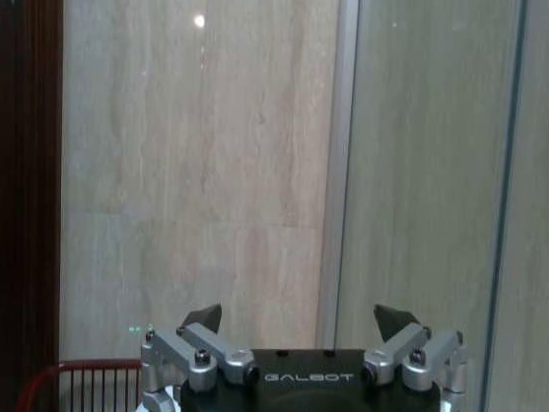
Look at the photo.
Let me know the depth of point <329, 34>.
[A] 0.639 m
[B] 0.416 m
A
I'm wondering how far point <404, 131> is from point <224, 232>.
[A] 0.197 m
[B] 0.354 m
B
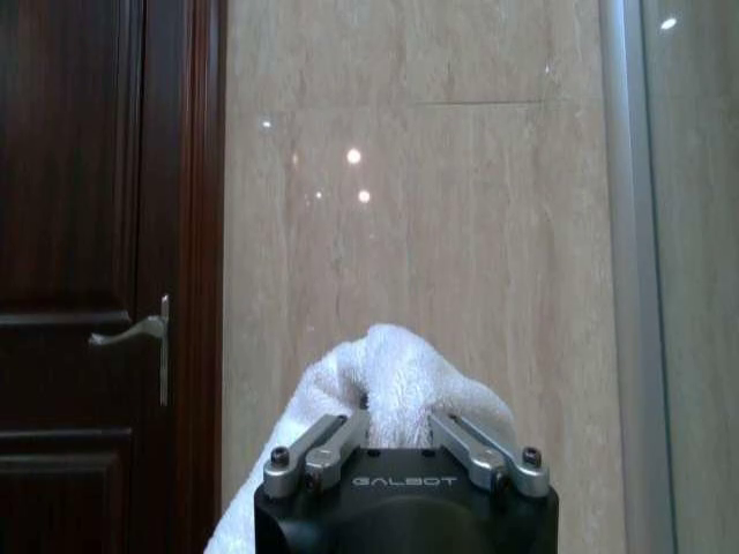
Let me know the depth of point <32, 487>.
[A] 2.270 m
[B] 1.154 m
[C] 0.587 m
C
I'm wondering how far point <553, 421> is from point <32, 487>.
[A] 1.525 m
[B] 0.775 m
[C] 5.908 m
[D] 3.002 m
B
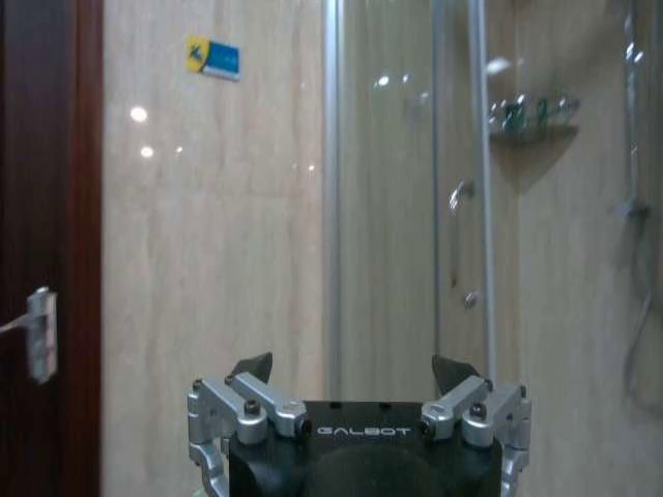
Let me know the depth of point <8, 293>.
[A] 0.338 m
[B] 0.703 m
B
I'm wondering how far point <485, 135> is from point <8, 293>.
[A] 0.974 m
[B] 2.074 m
A
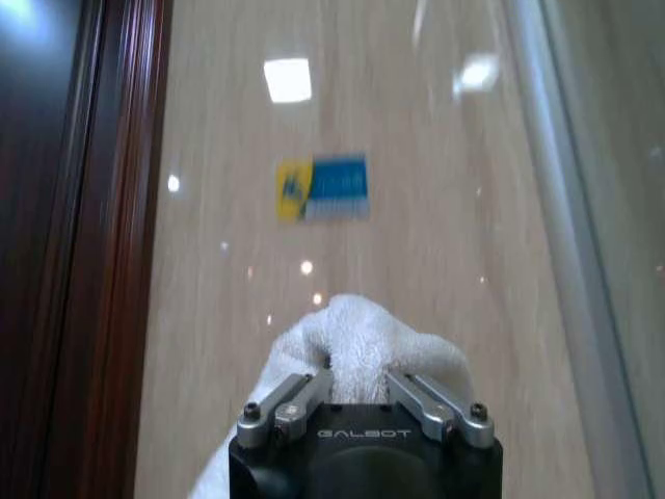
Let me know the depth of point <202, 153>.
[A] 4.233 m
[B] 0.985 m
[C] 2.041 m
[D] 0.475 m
D
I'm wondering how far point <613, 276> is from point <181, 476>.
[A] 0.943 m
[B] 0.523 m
B
